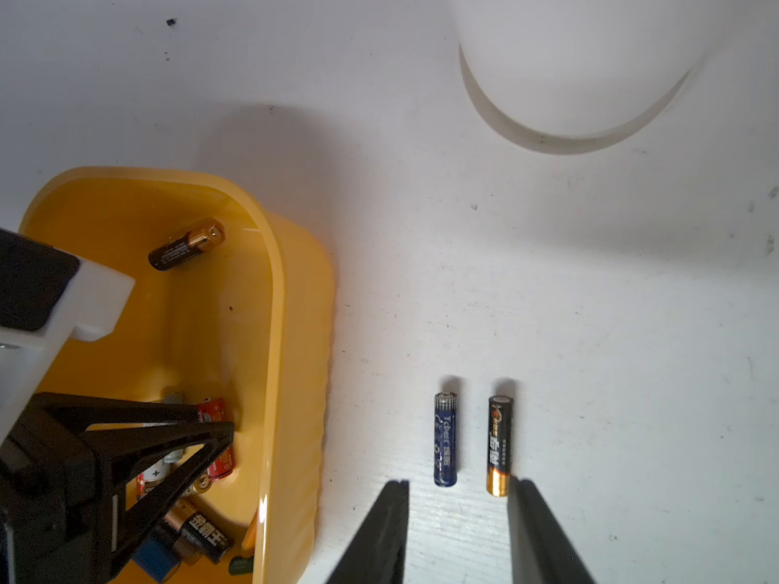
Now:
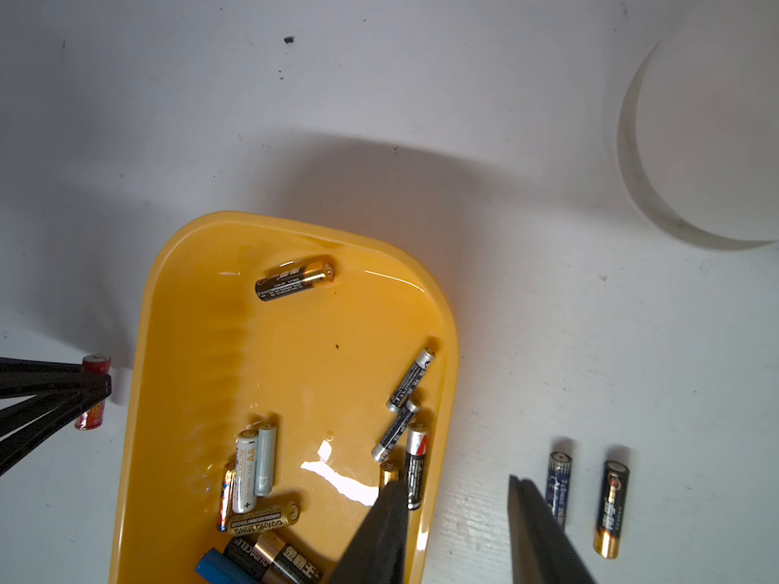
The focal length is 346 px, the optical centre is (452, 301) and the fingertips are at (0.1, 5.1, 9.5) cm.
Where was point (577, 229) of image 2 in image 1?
[444, 162]
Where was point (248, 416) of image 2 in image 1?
[158, 388]
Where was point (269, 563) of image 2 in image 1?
[177, 532]
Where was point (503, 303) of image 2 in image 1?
[381, 246]
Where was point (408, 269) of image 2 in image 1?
[240, 203]
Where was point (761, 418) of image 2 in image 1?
[648, 334]
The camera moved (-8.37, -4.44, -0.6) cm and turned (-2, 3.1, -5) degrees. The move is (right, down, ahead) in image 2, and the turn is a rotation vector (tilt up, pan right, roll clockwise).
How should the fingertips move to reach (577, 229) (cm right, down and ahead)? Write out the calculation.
Match in image 1: (444, 162)
Lens distortion: small
Without the rotation = (444, 162) rotated by (2, -3.1, 5) degrees = (438, 147)
Shift in x = 438 - 577 = -139 px
Pixels from centre = 438 - 452 = -14 px
Depth = (focal length × move right - pixels from centre × move ahead) / shift = (346 × (-8.37) - (-14) × (-0.6)) / (-139) = (-2896.02 - 8.4) / (-139) = -2904.42 / (-139) = 20.9 cm
Right of the camera ≈ 7.6 cm
Down from the camera ≈ -4.1 cm
From the fingertips = (right, down, depth) - fingertips = (7.6, -4.1, 20.9) - (0.1, 5.1, 9.5) = (7.5, -9.2, 11.4) cm
Would the fingertips close on that exact spot? no
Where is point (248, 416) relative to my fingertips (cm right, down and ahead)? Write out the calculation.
Match in image 1: (158, 388)
Lens distortion: small
Without the rotation = (158, 388) rotated by (2, -3.1, 5) degrees = (120, 351)
Shift in x = 120 - 248 = -128 px
Pixels from centre = 120 - 452 = -332 px
Depth = (focal length × move right - pixels from centre × move ahead) / shift = (346 × (-8.37) - (-332) × (-0.6)) / (-128) = (-2896.02 - 199.2) / (-128) = -3095.22 / (-128) = 24.2 cm
Right of the camera ≈ -14.3 cm
Down from the camera ≈ 7.5 cm
From the fingertips = (right, down, depth) - fingertips = (-14.3, 7.5, 24.2) - (0.1, 5.1, 9.5) = (-14.4, 2.4, 14.7) cm
Would the fingertips close on that exact spot? no
